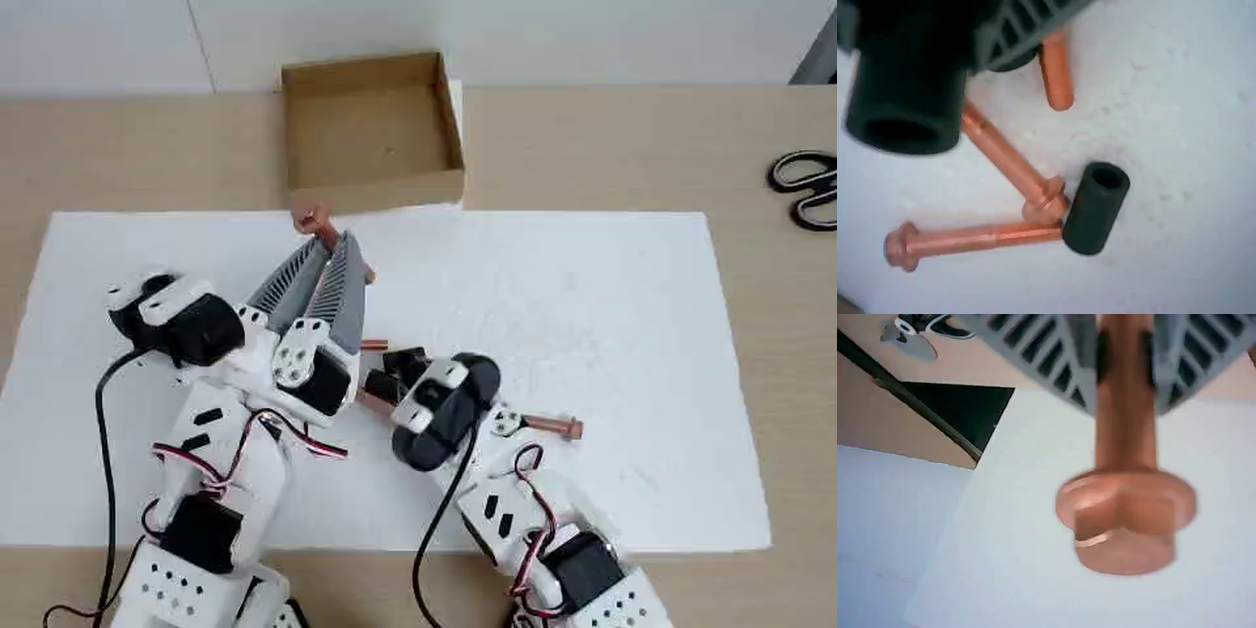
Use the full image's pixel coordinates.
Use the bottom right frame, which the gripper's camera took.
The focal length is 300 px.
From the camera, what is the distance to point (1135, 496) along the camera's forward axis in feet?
0.263

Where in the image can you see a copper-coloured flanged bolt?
(1125,510)
